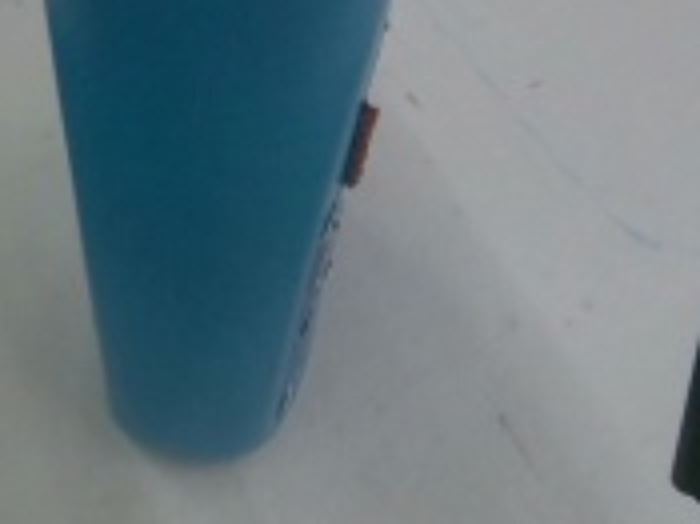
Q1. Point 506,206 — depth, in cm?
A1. 25.9 cm

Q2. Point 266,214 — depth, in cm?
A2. 11.9 cm

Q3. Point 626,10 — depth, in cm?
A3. 30.7 cm

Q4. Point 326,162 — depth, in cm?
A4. 11.7 cm

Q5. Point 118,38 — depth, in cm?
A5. 9.1 cm

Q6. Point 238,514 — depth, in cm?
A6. 20.0 cm

